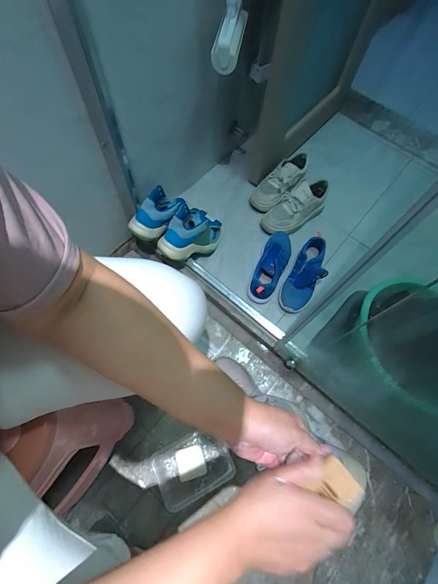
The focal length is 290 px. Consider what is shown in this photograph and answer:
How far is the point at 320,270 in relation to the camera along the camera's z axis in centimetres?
89.7

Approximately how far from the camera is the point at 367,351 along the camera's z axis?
88.8 centimetres

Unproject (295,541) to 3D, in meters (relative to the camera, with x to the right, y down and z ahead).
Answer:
(0.078, 0.253, 0.297)

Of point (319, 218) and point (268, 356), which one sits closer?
point (268, 356)

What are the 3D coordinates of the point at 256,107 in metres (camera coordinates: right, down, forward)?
(0.131, -0.639, 1.012)

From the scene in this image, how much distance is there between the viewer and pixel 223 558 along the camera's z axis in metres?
0.285

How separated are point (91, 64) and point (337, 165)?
3.367 ft

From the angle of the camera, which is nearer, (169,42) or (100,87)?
(100,87)

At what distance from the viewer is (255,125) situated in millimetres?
1073

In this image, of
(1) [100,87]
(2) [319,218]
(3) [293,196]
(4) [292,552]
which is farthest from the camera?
(2) [319,218]

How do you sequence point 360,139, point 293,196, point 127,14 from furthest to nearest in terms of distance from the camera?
point 360,139 > point 293,196 > point 127,14

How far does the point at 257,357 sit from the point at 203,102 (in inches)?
33.60

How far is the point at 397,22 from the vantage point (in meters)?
1.959

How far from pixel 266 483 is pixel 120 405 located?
512 millimetres

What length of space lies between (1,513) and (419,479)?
962 millimetres

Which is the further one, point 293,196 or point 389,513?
point 293,196

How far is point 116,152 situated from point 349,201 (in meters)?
0.935

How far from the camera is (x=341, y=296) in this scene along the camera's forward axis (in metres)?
0.980

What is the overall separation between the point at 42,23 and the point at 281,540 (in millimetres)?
824

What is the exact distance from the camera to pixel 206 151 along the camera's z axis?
1.118m

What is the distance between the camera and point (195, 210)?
990 millimetres

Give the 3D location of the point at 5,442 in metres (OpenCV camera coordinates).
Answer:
(-0.332, 0.234, 0.455)

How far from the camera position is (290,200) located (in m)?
1.014
